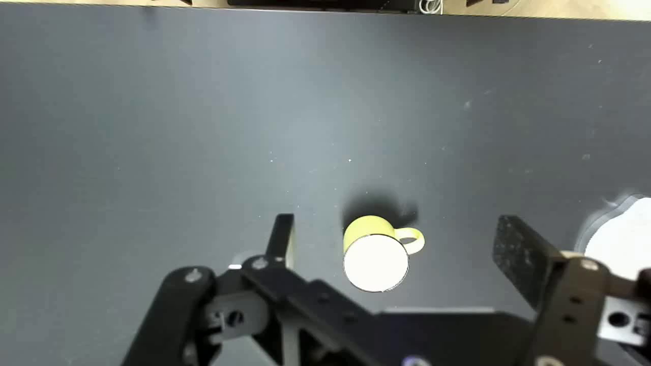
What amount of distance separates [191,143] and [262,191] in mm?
130

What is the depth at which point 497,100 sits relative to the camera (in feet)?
1.82

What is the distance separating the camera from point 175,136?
1.858 feet

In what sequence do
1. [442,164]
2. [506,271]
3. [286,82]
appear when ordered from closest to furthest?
[506,271], [286,82], [442,164]

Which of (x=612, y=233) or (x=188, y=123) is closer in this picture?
(x=188, y=123)

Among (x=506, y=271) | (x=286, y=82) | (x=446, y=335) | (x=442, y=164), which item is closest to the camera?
(x=446, y=335)

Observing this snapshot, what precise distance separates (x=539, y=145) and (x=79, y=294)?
0.80 m

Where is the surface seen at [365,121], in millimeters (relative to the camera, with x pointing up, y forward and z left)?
(96, 563, -58)

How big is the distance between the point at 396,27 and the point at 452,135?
0.591 feet

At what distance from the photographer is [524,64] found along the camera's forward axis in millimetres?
542

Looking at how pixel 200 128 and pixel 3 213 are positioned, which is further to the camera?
pixel 3 213

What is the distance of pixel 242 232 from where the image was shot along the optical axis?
2.024 feet

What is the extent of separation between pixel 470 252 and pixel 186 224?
1.565ft

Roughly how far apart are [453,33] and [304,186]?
31.2 centimetres

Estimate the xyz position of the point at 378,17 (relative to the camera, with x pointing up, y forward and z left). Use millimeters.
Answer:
(233, 519, -71)

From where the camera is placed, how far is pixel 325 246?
0.63m

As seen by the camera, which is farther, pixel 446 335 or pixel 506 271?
pixel 506 271

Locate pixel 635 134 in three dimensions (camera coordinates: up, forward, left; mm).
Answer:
(78, 575, -475)

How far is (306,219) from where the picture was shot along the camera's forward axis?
61.1 centimetres

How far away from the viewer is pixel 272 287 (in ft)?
0.34

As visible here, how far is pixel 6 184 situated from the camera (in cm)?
58.6

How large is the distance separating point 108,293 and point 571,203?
2.612 ft

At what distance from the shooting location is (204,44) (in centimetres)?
52.6
